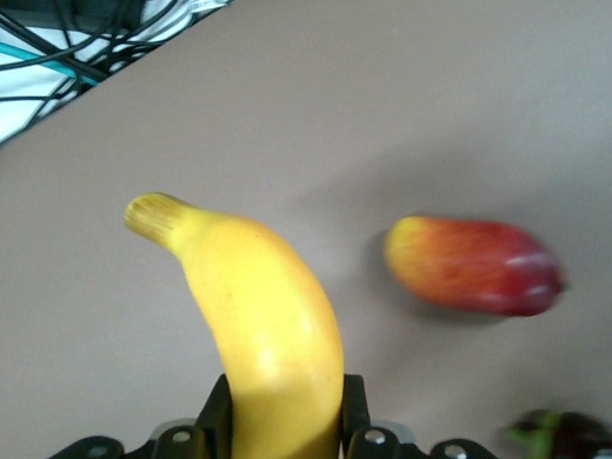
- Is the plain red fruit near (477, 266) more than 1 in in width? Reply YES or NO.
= YES
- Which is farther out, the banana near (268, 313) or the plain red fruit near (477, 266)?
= plain red fruit
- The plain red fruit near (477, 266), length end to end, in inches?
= 5
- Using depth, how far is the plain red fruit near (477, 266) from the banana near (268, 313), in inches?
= 8
